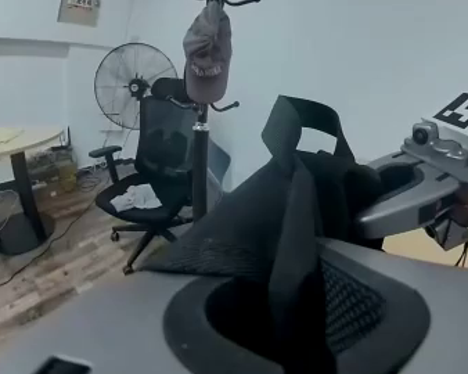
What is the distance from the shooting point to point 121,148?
55.18 inches

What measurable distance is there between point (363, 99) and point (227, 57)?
1.021 m

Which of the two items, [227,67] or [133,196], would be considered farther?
[133,196]

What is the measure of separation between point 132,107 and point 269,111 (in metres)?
1.340

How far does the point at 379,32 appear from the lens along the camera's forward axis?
81.9cm

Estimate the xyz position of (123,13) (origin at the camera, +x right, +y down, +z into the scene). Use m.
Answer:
(-1.516, -2.005, 1.971)

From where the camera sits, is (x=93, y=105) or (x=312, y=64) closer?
(x=312, y=64)

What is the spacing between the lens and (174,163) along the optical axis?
5.033 ft

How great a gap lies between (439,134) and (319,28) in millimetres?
1374

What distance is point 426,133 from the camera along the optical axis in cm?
14.9

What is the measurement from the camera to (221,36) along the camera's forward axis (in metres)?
0.460

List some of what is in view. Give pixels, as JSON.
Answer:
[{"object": "black strap", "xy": [299, 229]}]

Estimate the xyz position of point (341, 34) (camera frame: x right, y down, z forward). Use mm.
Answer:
(656, -957, 963)

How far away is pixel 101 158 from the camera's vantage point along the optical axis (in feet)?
8.550

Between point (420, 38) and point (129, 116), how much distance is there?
2453 mm

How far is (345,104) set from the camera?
113.6 cm

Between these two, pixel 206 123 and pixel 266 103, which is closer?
pixel 206 123

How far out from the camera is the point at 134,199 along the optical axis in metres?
1.221
